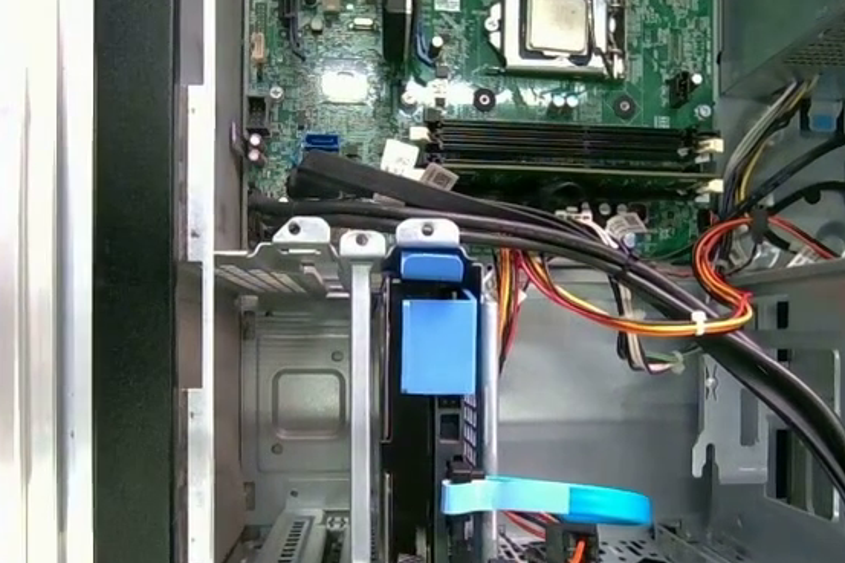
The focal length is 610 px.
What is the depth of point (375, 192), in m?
0.24
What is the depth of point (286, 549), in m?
0.26
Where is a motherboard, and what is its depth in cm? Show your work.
Position in the image: (553, 84)
Edge pixels: (246, 112), (714, 112)
Span in the image = 714 − 246 = 468 px
Real span ≈ 24.4 cm
Distance = focal length × real span / span in the image = 610 × 24.4 / 468 = 31.8 cm
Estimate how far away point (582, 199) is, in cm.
29.7
